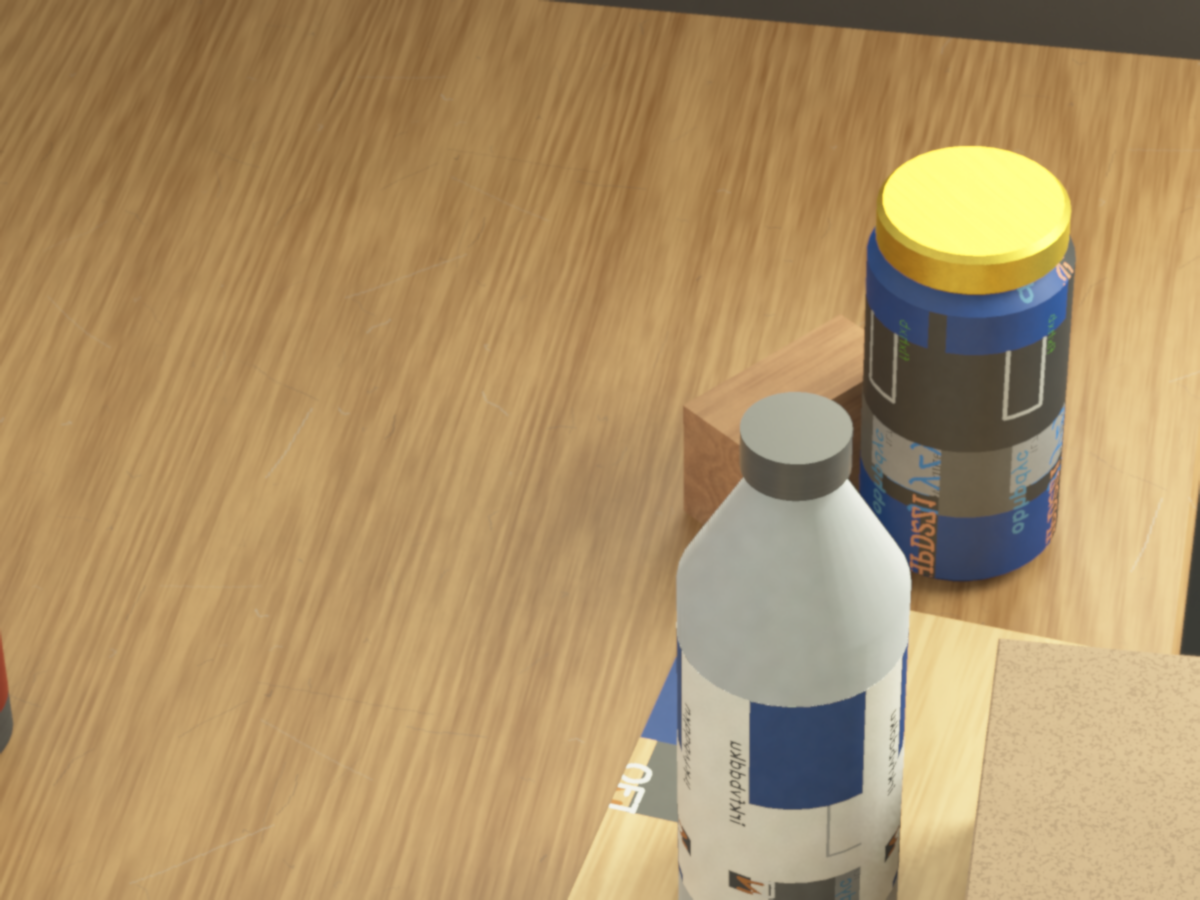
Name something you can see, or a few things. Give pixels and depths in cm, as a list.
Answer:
- jar (967, 360): 130.2 cm

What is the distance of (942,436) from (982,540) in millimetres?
44

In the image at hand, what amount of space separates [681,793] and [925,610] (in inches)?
6.36

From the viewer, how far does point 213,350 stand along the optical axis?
57.62 inches

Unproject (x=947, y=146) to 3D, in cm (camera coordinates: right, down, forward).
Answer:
(12.5, -10.9, 154.6)

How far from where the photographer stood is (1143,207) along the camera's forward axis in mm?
1517

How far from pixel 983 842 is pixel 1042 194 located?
22.7 centimetres

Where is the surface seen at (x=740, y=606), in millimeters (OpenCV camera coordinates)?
(38, 42, 1160)

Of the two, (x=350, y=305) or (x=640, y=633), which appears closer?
(x=640, y=633)

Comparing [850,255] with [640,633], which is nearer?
[640,633]

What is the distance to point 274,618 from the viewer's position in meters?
1.360

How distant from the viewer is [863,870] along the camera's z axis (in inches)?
48.09

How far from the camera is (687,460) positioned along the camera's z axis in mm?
1381

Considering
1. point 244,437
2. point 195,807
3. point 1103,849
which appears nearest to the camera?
point 1103,849

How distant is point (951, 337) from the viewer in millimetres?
1298

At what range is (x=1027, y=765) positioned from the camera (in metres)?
1.199

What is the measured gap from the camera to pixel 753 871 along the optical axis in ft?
3.985

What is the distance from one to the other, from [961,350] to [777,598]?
0.562ft
